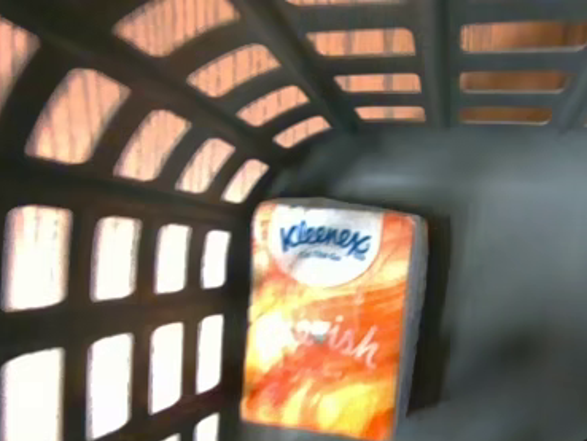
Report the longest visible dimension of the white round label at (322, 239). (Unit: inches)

1.4 inches.

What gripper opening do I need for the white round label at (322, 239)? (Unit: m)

0.024 meters.

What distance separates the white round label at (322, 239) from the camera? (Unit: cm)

16.0 centimeters.

